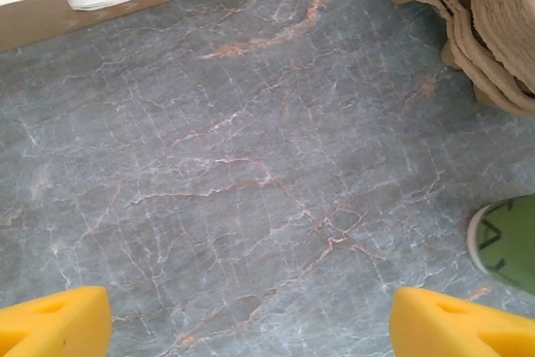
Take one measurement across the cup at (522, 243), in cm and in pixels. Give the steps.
Physical size ≈ 6.2 cm
Edges: (522, 196), (522, 290)
Size in the image = 290 - 196 = 94 px
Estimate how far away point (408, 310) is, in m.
0.084
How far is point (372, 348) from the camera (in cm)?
29.5
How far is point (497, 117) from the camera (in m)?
0.340
